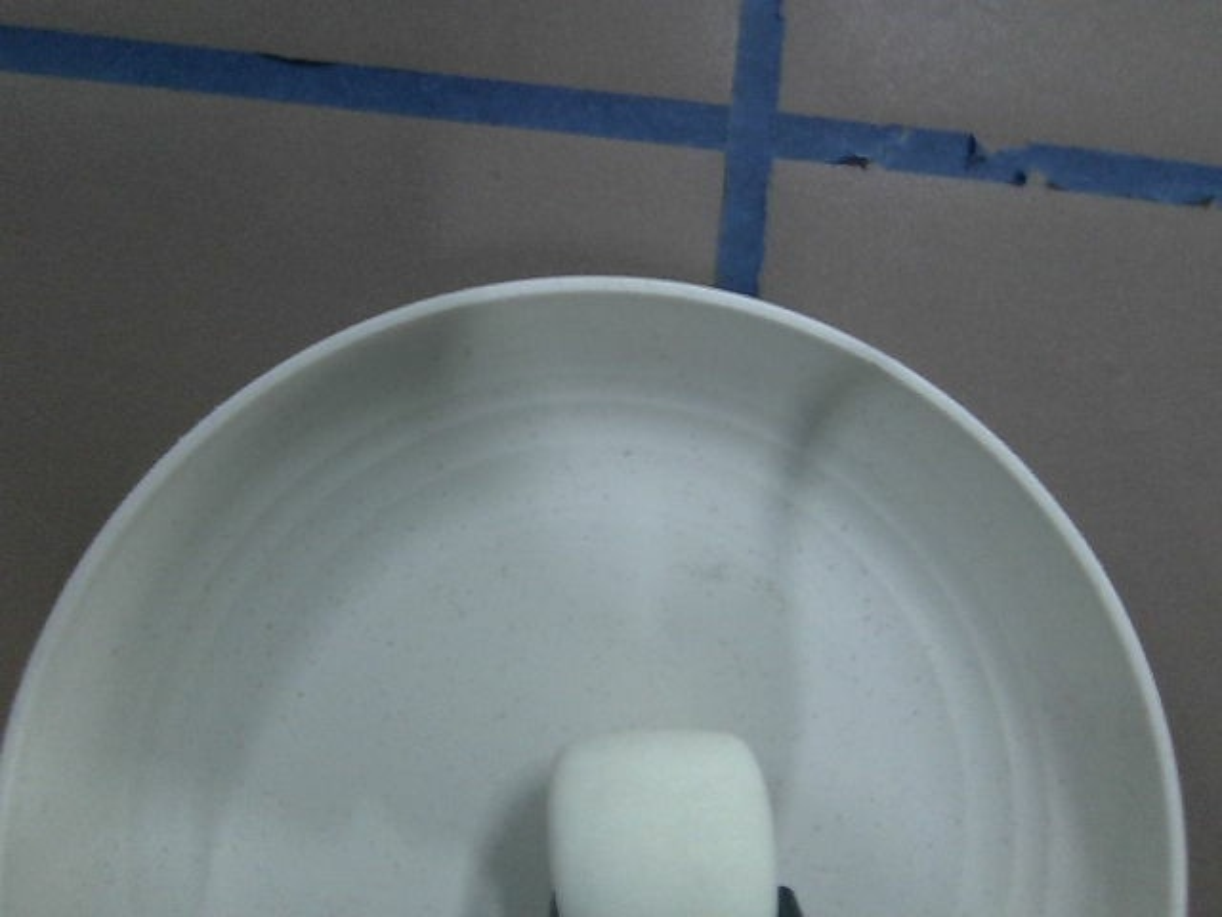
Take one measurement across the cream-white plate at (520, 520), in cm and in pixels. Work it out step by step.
Physical size ≈ 18.7 cm
Opposite edges: (62, 597), (1116, 597)
Size in the image = 1116 - 62 = 1054 px
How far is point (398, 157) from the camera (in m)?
0.184
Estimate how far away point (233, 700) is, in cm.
17.1
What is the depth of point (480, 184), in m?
0.184
